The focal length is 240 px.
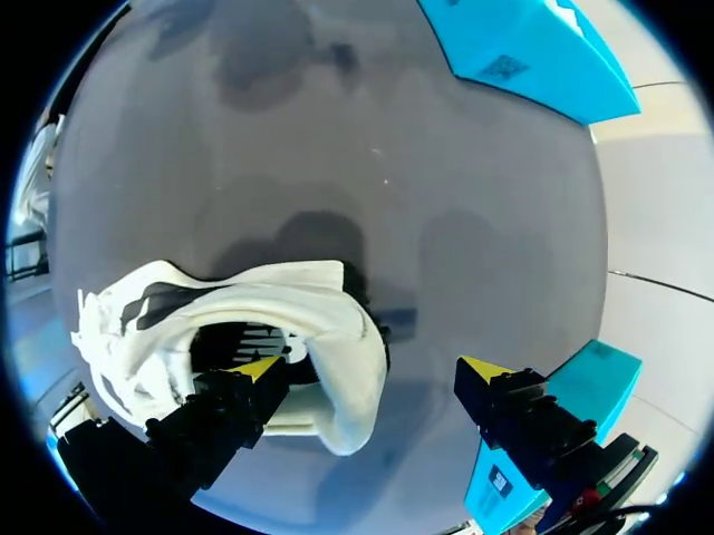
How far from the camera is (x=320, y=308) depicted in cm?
10.1

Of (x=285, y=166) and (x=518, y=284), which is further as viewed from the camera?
(x=518, y=284)

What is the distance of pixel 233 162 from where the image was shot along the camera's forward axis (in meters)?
0.146

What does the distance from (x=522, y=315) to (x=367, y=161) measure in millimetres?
232

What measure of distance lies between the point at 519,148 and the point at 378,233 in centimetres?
19.2

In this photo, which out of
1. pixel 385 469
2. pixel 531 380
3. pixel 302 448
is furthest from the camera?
pixel 385 469

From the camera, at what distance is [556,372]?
27.0cm

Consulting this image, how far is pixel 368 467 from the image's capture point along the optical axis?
22.3 cm

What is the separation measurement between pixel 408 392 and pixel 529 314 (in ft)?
0.547

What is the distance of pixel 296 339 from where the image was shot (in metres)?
0.136

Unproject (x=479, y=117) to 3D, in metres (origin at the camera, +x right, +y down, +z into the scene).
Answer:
(0.108, -0.158, 0.181)

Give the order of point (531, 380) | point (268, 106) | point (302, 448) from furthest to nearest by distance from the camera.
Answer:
1. point (302, 448)
2. point (268, 106)
3. point (531, 380)

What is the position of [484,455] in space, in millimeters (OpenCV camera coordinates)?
(172, 278, 249)

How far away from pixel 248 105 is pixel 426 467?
1.543 ft

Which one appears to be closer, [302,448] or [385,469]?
[302,448]

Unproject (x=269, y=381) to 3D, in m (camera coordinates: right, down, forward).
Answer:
(-0.044, 0.046, 0.085)

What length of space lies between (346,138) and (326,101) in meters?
0.040

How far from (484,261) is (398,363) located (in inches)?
4.91

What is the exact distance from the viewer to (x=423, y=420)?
0.733ft

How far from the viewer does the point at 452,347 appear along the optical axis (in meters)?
0.212

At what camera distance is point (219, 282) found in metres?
0.155

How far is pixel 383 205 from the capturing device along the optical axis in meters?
0.177

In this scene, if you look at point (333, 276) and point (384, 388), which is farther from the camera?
point (384, 388)
